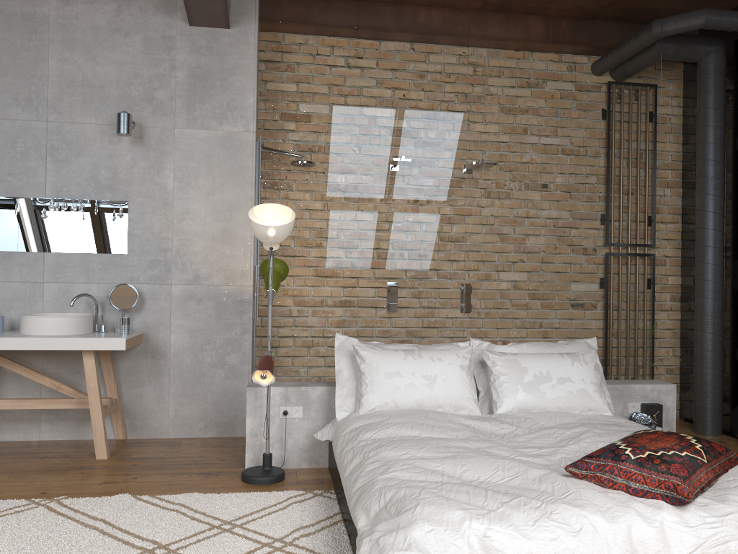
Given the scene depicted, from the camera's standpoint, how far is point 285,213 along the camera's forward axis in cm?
368

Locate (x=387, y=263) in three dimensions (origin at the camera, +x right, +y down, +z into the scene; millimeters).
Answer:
(121, -88, 4196)

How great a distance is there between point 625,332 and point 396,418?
2010 mm

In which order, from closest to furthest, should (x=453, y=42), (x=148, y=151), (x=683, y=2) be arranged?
(x=453, y=42), (x=148, y=151), (x=683, y=2)

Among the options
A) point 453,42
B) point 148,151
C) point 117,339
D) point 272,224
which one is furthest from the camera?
point 148,151

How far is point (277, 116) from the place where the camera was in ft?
13.4

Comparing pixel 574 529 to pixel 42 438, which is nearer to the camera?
pixel 574 529

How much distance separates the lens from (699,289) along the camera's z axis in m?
5.01

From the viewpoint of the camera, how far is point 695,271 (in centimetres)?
508

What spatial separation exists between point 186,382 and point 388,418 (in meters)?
1.90

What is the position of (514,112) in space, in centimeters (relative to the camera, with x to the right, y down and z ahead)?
(98, -111, 433)

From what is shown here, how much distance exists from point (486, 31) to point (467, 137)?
0.73 metres

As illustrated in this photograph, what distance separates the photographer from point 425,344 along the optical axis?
423 cm

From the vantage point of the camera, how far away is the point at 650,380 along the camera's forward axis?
4.43 meters

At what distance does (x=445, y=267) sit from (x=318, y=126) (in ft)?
4.08

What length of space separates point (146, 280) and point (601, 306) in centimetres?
321

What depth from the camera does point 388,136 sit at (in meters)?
4.20

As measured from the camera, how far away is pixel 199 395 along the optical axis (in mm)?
4623

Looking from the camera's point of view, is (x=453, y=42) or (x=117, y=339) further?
(x=453, y=42)

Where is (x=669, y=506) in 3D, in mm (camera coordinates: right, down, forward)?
(1017, 776, 2166)

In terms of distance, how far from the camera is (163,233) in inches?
181

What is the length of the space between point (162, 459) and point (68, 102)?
2562 millimetres

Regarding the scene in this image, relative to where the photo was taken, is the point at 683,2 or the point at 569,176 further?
the point at 683,2
